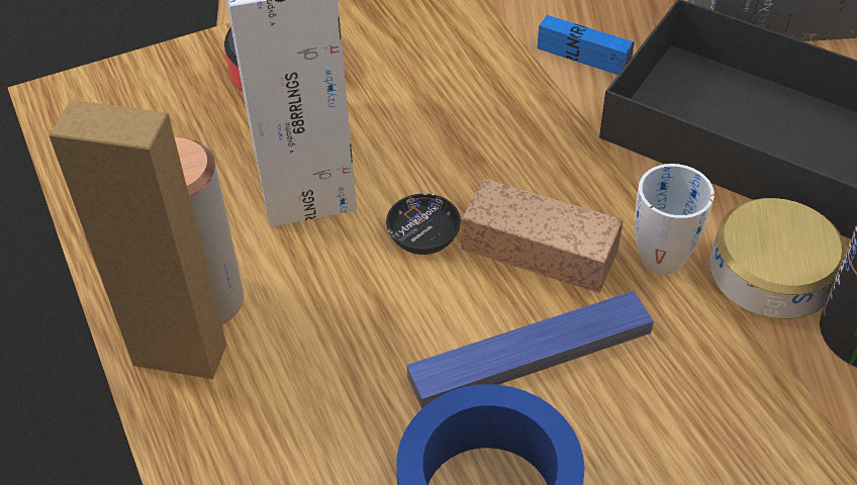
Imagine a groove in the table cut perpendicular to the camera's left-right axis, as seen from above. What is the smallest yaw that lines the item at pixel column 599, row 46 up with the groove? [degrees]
about 61°

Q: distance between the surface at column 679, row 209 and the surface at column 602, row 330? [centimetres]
about 10.9 centimeters

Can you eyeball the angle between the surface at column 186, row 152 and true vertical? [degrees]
about 90°

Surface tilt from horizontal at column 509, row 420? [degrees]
about 90°

